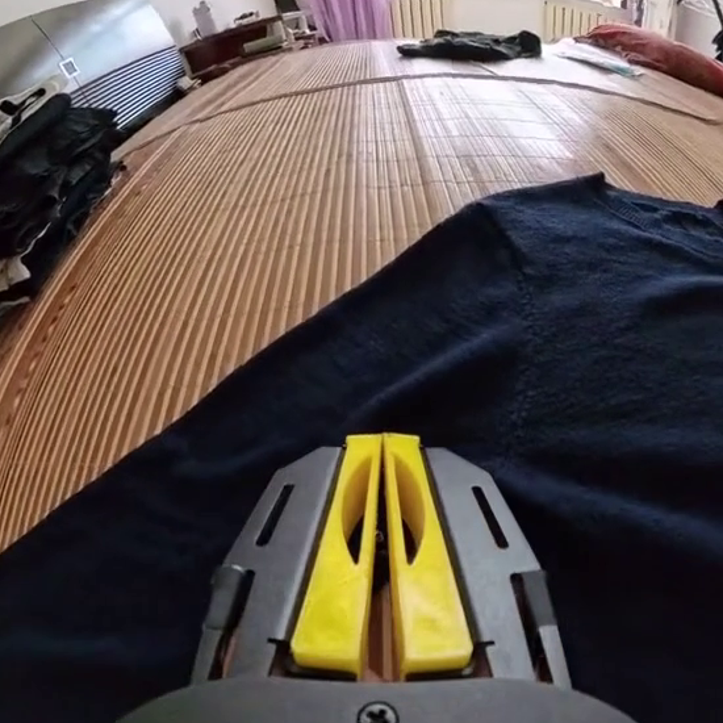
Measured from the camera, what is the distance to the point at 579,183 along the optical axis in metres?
0.317

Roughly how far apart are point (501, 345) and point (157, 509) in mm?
225

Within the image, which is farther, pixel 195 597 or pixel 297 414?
pixel 297 414

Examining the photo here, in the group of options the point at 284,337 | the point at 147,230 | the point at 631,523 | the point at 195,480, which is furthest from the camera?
the point at 147,230

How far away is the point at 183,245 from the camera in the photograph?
0.373 meters

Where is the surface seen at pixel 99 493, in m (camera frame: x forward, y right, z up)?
(0.200, -0.178, -0.080)

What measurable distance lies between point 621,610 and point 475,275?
0.223 meters

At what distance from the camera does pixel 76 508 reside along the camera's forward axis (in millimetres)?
197

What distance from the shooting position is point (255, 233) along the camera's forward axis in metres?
0.357

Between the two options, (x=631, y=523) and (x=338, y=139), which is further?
(x=338, y=139)

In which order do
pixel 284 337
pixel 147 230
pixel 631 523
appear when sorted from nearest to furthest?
pixel 631 523
pixel 284 337
pixel 147 230

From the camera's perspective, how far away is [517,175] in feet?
1.174

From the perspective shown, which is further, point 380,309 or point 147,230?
point 147,230

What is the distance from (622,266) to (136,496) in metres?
0.377

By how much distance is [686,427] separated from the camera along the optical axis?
0.157 meters

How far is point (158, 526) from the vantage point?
17.9cm

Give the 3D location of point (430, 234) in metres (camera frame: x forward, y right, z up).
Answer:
(0.289, 0.054, 0.103)

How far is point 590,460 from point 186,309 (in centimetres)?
31.6

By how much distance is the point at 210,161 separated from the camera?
1.729 ft

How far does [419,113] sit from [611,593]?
62.0 centimetres

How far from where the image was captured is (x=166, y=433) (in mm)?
219

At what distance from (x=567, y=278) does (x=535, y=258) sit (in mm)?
29

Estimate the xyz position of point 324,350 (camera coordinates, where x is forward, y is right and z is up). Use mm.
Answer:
(235, -24, 8)
